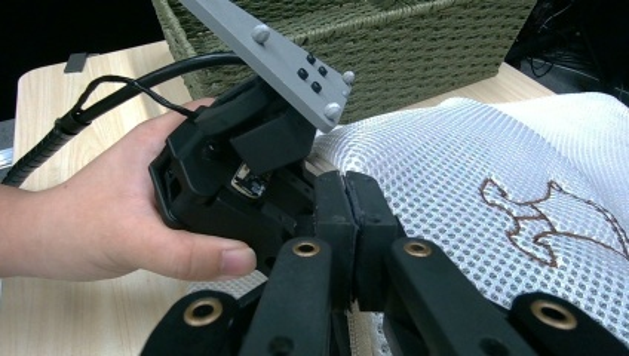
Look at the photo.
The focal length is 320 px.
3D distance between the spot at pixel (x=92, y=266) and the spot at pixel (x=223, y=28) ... 12.6 cm
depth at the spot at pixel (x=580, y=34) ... 148.4 cm
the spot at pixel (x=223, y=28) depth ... 9.9 cm
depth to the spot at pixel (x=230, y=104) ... 12.5 cm
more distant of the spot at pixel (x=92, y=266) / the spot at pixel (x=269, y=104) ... the spot at pixel (x=92, y=266)
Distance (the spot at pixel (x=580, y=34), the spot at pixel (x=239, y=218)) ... 196.9 cm
